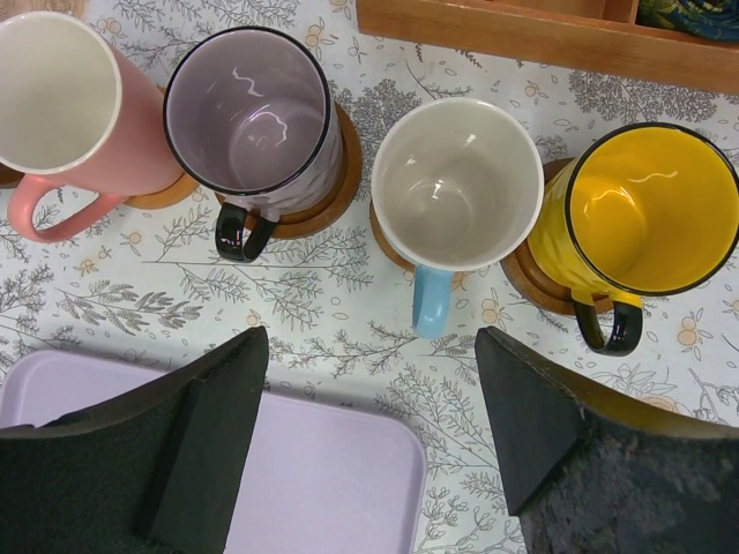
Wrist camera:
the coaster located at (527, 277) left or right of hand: Right.
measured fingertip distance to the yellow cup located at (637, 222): 24.1 centimeters.
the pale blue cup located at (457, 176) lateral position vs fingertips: Right by 5.5 centimeters.
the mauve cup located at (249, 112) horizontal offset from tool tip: Left by 8.3 centimeters.
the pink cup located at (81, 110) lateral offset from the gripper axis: Left by 17.5 centimeters.
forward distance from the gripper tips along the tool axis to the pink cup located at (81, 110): 16.9 centimeters.
